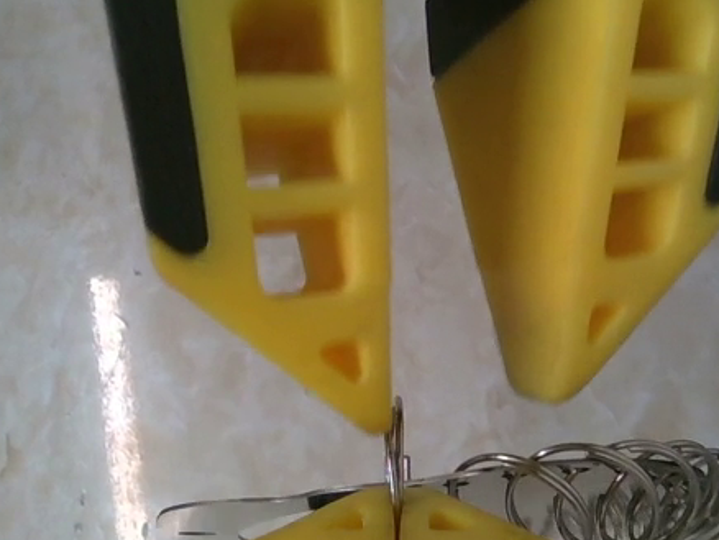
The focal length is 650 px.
<question>Along the viewing direction, how far away is the point at (335, 251) (centimeters)?</question>
<answer>7.7 cm</answer>
<question>Depth of the point at (573, 54) from the viewer (centimeters)?</question>
<answer>7.8 cm</answer>
<question>Please give distance of the point at (335, 251) from the point at (173, 404). Measure in centimeters.</question>
<answer>33.7 cm</answer>
